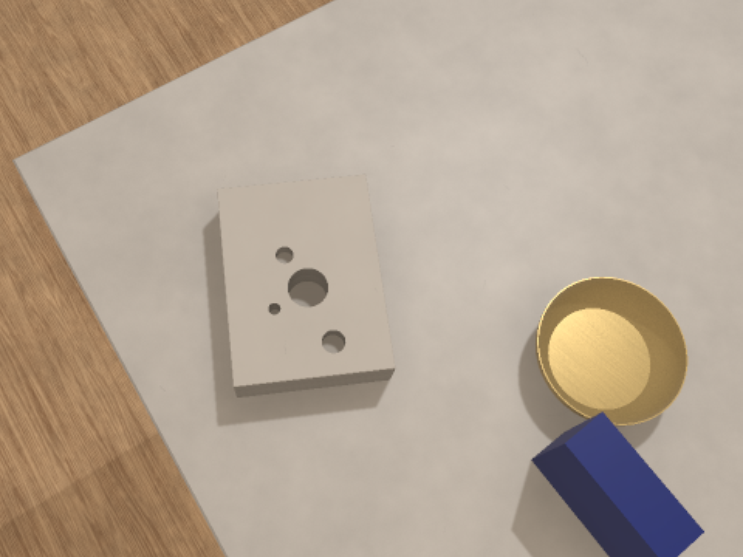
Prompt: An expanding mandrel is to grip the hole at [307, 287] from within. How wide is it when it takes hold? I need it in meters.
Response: 0.033

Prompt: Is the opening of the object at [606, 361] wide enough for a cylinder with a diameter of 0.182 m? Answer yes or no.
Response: No.

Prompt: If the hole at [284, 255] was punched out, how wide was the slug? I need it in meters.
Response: 0.015

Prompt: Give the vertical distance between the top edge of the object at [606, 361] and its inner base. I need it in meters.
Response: 0.033

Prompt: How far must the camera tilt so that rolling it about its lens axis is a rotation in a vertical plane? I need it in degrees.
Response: 71

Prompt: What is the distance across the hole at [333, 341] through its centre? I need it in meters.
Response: 0.019

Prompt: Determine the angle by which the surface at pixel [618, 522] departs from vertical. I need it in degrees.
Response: 1

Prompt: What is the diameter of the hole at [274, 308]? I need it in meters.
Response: 0.010

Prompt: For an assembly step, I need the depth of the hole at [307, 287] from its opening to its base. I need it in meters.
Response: 0.035

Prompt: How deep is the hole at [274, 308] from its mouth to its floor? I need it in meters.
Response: 0.019

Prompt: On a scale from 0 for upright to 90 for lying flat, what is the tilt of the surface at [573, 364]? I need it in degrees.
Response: 90

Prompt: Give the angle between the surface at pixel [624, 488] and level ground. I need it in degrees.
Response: 0

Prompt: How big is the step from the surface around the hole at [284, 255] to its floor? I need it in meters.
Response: 0.014

